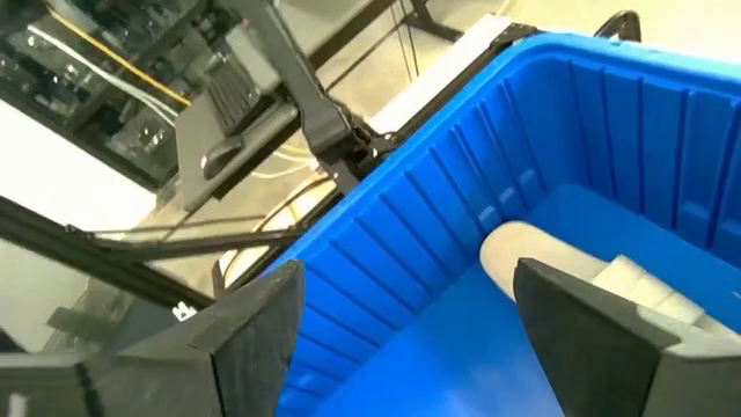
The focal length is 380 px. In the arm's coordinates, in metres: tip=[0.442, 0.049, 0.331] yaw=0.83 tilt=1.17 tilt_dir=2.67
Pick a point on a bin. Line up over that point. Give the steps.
Bin: at (580, 144)
Where the gripper would land: below the image
Gap right in the image ≈ 0.092 m
Gap up in the image ≈ 0.259 m
Image right, in the arm's axes = (cos(yaw), sin(yaw)) = (cos(0.83), sin(0.83)) = (0.675, 0.738)
Image up, in the arm's axes = (-sin(yaw), cos(yaw)) = (-0.738, 0.675)
Move = gap right × image right + gap up × image up = 0.092 × (0.675, 0.738) + 0.259 × (-0.738, 0.675) = (-0.129, 0.243) m
Target = tip + move = (0.442, 0.049) + (-0.129, 0.243) = (0.313, 0.292) m
Distance to move = √((-0.129)² + 0.243²) = 0.275 m
Lined up before the move (within 0.02 m)? 0.275 ≥ 0.02, so no
